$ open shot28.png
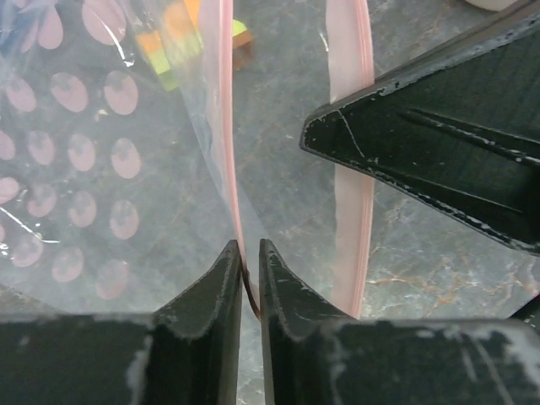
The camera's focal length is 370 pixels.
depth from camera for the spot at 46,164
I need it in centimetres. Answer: 29.3 centimeters
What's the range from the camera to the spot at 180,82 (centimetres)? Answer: 31.1 centimeters
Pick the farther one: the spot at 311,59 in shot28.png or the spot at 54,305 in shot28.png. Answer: the spot at 311,59 in shot28.png
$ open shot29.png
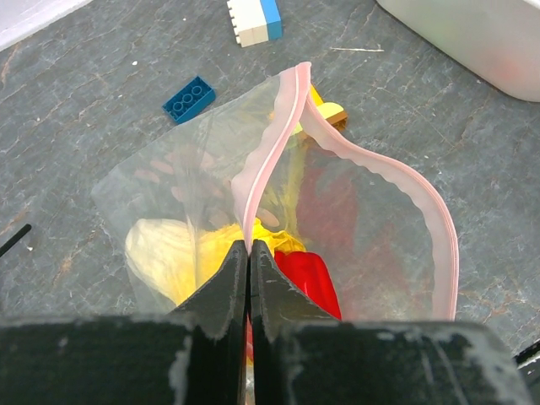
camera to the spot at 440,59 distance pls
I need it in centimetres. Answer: 47.3 centimeters
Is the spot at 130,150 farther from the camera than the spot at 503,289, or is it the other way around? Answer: the spot at 130,150
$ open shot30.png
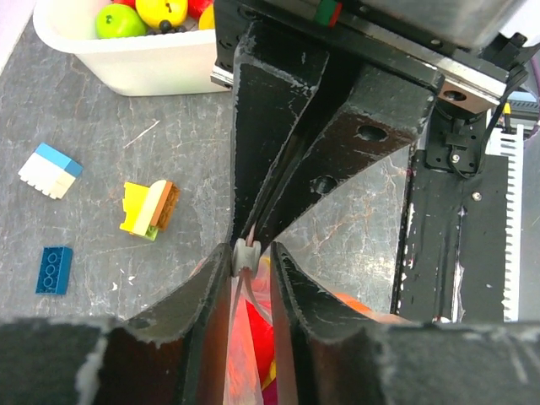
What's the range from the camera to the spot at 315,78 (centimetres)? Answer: 8.6 centimeters
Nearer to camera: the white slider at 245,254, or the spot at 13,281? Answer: the white slider at 245,254
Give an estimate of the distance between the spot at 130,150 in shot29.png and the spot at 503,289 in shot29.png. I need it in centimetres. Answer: 46.2 centimeters
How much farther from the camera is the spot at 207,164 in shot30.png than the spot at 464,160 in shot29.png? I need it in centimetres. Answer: 9.3 centimeters
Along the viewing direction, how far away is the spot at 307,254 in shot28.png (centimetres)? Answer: 29.7 centimeters
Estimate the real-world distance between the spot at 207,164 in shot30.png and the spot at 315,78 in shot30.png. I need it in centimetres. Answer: 45.0 centimeters
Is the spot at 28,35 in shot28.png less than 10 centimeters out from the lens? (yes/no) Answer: no
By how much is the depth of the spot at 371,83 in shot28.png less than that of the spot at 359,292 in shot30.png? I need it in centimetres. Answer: 32.5 centimeters
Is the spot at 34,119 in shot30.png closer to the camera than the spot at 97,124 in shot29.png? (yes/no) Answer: no
